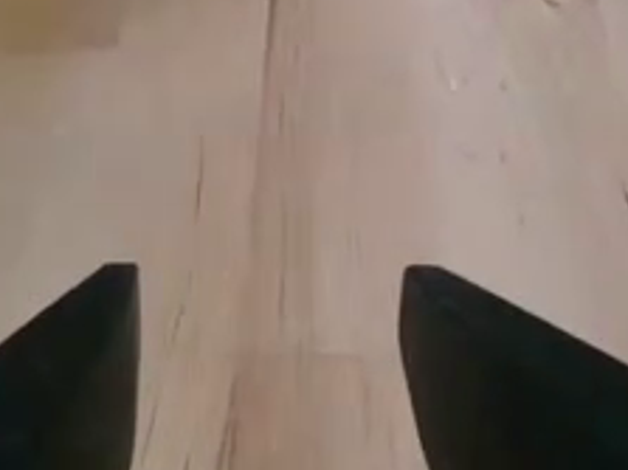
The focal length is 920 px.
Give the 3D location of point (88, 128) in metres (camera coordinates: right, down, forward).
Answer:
(-0.062, -0.029, 0.245)

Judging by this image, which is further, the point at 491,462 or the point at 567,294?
the point at 567,294

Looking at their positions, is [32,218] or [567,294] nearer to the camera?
[567,294]

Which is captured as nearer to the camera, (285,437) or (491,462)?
(491,462)

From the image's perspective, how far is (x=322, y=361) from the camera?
0.197 metres

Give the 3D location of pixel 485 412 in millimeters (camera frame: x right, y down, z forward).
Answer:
(15, 16, 86)

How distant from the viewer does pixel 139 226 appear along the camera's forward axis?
0.731ft

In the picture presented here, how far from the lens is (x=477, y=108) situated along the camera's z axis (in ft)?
0.785

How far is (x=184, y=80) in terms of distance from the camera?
0.254m

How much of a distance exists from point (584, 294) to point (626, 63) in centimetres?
7.5

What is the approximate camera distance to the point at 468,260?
0.210 metres

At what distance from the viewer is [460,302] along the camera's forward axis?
0.095 meters

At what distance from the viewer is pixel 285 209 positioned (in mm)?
223

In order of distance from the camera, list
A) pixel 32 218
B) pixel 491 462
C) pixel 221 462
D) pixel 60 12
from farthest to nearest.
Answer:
pixel 60 12
pixel 32 218
pixel 221 462
pixel 491 462

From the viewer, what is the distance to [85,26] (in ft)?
0.896

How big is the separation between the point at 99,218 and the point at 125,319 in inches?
5.43

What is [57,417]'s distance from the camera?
69 mm

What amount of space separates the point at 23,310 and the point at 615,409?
0.536 feet

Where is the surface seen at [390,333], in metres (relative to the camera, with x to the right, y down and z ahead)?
(0.015, 0.021, 0.200)

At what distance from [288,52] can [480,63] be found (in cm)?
5.2

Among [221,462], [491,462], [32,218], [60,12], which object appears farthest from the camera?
[60,12]

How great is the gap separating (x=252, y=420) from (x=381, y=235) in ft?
0.178

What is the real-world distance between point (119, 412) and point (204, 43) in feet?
0.616
